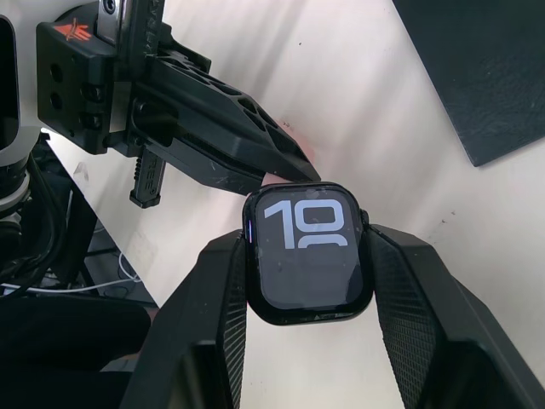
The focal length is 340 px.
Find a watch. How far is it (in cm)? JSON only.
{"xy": [309, 274], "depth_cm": 9.0}
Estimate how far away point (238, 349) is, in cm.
7.2
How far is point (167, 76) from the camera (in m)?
0.112
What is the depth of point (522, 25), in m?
0.126
